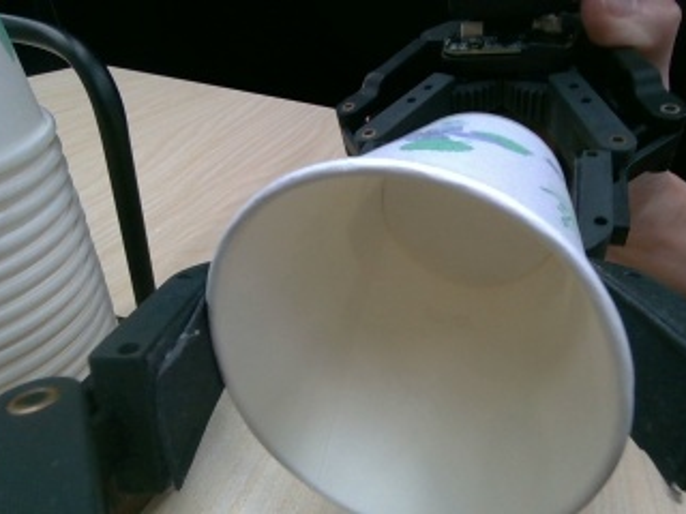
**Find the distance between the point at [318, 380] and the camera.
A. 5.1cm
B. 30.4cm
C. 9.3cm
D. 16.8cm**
C

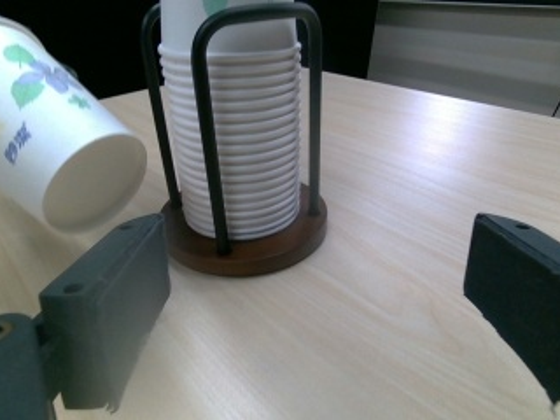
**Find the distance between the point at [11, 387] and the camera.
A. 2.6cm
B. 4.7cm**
B

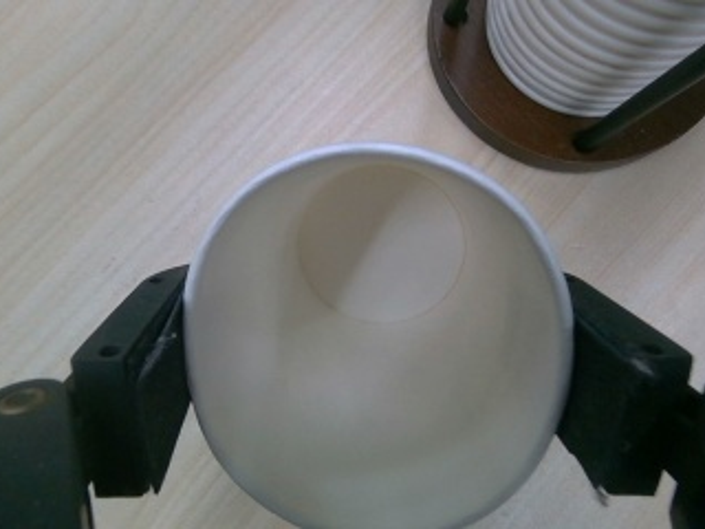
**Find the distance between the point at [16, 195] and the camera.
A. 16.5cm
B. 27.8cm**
A

